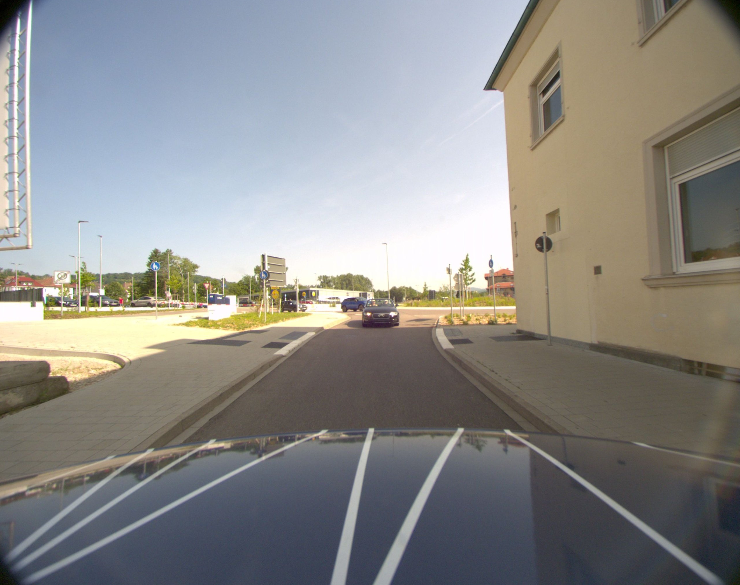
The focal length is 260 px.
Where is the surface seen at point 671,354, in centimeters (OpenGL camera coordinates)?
(471, -97, -407)

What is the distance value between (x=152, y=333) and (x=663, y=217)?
13.7m

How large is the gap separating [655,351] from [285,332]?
35.4 feet

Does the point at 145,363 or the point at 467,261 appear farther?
the point at 467,261

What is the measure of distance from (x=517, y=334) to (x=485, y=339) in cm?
99

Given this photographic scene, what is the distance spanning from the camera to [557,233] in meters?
6.91

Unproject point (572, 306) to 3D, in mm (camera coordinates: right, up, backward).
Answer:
(4727, -331, -6130)

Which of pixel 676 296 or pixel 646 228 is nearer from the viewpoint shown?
pixel 676 296

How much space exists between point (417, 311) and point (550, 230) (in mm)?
17693

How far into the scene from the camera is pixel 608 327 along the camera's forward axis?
520cm

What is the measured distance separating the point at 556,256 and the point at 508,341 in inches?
113

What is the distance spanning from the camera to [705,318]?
3.66 meters

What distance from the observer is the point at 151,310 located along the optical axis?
31.3 m

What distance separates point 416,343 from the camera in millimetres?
8835

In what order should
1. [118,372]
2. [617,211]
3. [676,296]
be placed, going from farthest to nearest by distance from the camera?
[118,372]
[617,211]
[676,296]

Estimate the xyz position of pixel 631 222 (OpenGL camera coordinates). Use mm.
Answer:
(4646, 1230, -4679)

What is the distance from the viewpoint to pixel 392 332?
11.5 meters

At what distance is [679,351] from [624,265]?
1622 millimetres

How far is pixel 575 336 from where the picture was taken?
6.03 meters

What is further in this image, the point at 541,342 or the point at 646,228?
the point at 541,342

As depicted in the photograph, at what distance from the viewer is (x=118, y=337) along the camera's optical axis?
8.40m

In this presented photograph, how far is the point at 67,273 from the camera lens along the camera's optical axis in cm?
1900

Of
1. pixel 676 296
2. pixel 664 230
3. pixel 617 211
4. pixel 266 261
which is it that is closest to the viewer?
pixel 676 296
